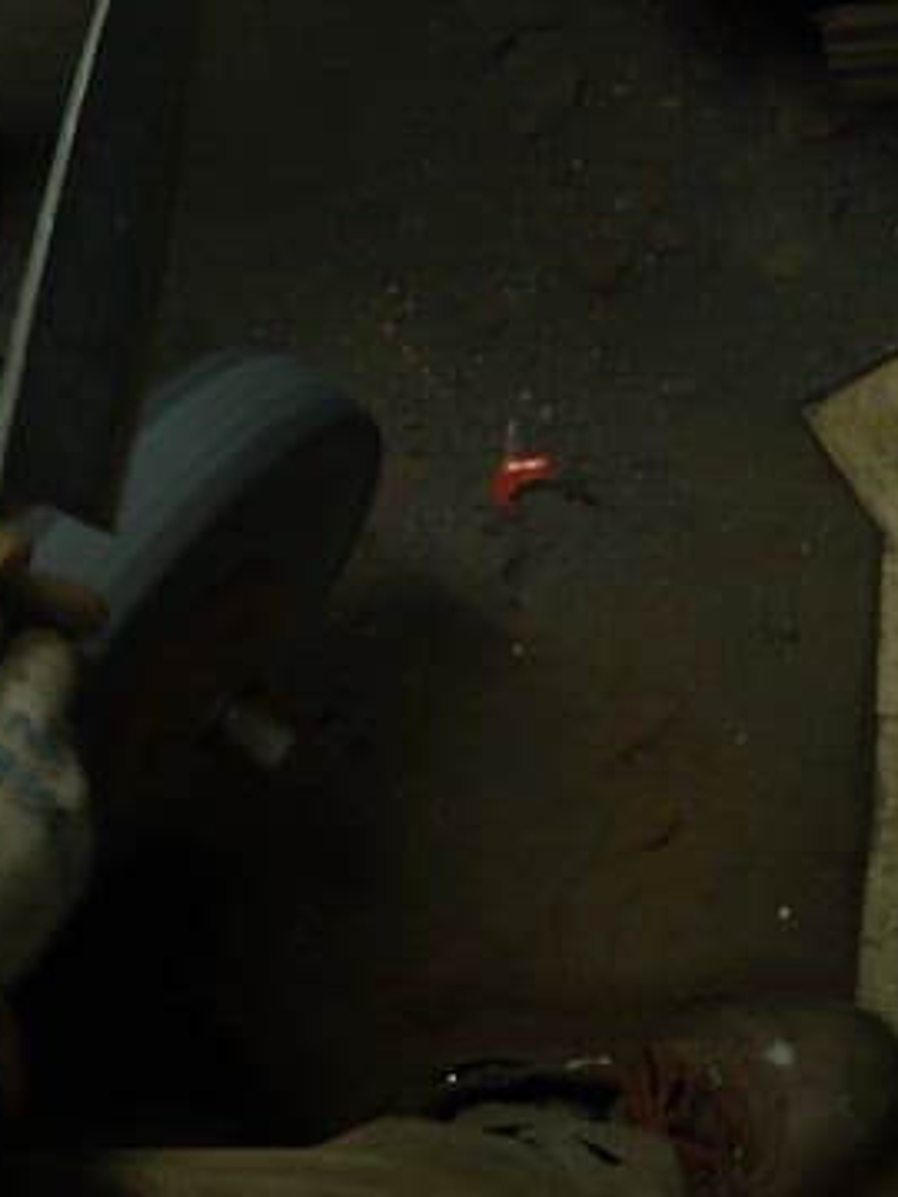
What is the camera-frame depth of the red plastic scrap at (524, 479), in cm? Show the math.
Opposite edges: (491, 497), (553, 459)
True span across the line of sight ≈ 7.8 cm
Apparent span = √((553 - 491)² + (497 - 459)²) = 73 px
Focal length ≈ 2190 px
Depth = focal length · true span / apparent span = 2190 · 7.8 / 73 = 234.0 cm
